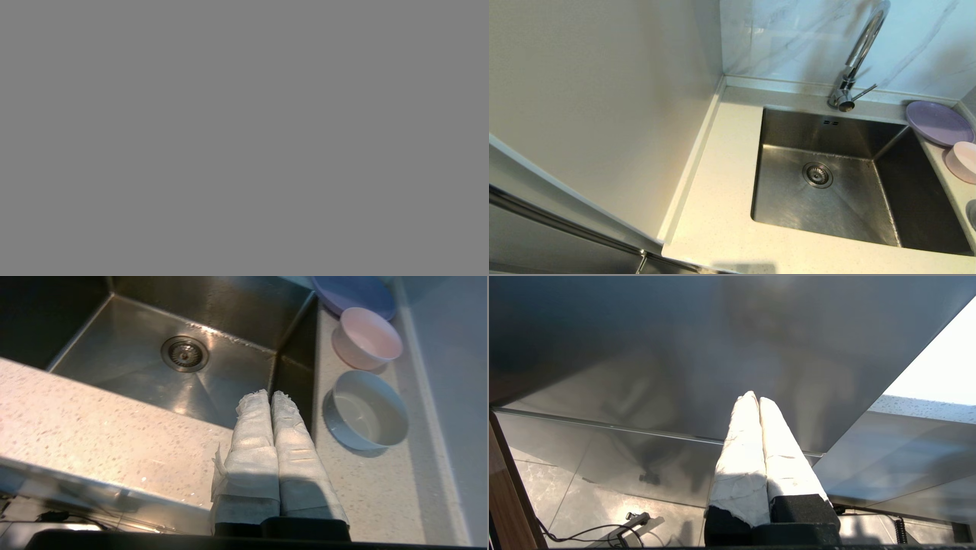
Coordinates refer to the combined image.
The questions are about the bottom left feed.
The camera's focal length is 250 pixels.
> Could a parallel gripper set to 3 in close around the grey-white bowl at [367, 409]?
no
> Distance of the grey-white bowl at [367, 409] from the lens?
about 39.2 cm
